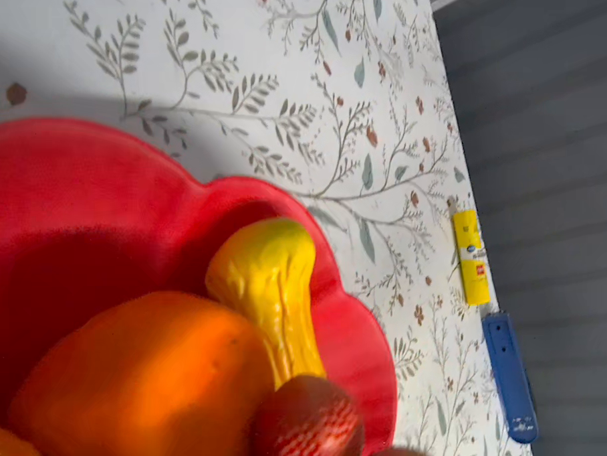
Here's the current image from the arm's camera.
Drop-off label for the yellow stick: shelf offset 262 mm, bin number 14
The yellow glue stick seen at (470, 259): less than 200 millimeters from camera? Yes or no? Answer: No.
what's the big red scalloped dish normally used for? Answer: holding or serving food
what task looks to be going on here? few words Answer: probably picking or placing fruit-like items
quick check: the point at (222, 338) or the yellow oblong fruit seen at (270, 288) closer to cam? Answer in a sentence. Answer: The point at (222, 338) is closer to the camera.
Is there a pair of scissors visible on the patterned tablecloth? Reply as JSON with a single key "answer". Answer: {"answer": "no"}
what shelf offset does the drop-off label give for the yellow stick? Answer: The shelf offset on the label is 262 mm.
